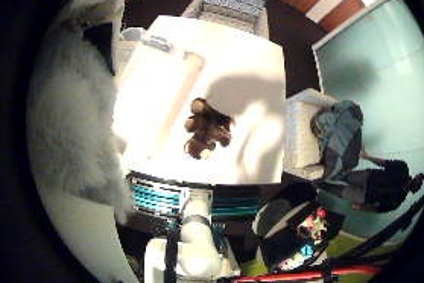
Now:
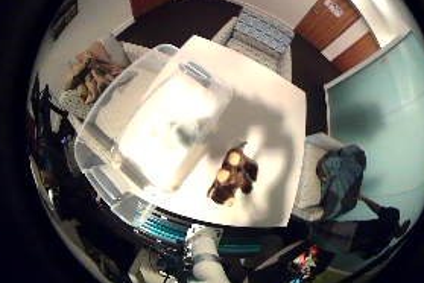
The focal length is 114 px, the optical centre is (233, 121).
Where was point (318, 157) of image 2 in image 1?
[310, 114]
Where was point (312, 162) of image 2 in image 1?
[304, 119]
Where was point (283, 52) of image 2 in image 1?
[258, 15]
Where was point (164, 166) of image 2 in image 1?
[145, 132]
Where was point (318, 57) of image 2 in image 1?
[303, 20]
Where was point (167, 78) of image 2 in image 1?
[136, 59]
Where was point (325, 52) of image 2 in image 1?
[310, 15]
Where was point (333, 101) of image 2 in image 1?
[323, 60]
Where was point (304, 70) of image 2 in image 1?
[288, 34]
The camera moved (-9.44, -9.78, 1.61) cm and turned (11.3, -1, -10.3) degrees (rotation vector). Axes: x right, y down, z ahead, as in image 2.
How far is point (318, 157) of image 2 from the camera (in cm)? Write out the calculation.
Same point in image 1: (310, 114)
Lens distortion: too large to triangulate
Depth ≈ 100.8 cm
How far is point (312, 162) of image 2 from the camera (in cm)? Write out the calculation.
Same point in image 1: (304, 119)
Lens distortion: too large to triangulate
Depth ≈ 96.5 cm
